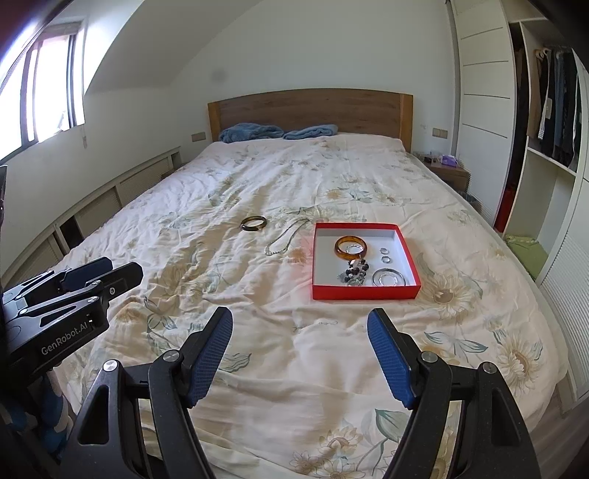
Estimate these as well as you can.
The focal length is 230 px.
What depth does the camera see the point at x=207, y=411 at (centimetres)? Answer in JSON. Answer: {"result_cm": 23.8}
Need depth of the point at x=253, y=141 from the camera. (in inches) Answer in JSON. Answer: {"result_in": 60.1}
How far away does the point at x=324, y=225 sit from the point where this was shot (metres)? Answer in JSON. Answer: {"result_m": 0.546}
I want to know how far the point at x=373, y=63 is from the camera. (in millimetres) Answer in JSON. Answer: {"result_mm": 1379}
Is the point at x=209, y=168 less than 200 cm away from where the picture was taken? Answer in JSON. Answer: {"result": true}
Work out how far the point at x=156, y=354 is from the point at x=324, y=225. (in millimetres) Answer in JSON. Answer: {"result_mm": 456}
